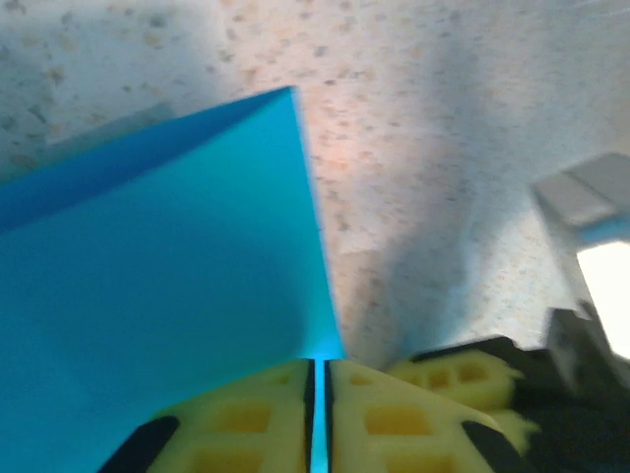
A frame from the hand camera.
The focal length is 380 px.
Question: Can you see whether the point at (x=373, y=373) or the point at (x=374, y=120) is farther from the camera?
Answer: The point at (x=374, y=120)

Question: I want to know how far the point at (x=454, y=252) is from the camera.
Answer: 175 mm

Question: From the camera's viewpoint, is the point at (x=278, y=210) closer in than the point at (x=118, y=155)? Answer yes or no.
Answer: No

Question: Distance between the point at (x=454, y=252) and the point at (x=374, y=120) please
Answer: 84 mm

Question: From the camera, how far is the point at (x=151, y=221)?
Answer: 73 mm

